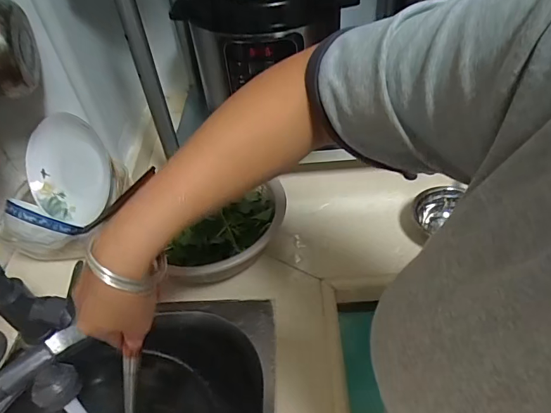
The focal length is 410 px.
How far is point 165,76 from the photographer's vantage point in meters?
1.06

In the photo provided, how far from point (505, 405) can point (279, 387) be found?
1.290 ft

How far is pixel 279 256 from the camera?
0.70 m

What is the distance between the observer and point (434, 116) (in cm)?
24.4

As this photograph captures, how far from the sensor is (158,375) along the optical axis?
548 millimetres

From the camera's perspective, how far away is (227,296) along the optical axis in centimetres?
65.0

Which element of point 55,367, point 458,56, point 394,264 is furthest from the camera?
point 394,264

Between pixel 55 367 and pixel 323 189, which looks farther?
pixel 323 189

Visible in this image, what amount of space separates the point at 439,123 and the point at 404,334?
0.13m

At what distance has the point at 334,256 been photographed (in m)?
0.70

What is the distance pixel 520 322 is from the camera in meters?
0.19

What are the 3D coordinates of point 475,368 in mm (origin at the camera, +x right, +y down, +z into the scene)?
(102, 82, 206)

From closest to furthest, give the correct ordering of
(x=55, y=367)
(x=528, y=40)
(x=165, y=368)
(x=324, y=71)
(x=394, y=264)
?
(x=528, y=40) < (x=324, y=71) < (x=55, y=367) < (x=165, y=368) < (x=394, y=264)

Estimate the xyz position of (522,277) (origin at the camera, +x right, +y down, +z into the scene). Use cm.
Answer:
(11.5, 3.3, 19.0)

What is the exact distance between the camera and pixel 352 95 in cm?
28.4

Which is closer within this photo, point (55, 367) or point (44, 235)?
point (55, 367)

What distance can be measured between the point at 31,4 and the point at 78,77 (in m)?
0.13

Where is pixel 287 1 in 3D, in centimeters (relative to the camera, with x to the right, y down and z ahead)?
(2.0, -33.5, 66.4)

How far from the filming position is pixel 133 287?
1.005 ft

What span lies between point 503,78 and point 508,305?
11.1 centimetres

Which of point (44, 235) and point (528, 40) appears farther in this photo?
point (44, 235)

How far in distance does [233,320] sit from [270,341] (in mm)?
70

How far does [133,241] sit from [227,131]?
0.372 feet
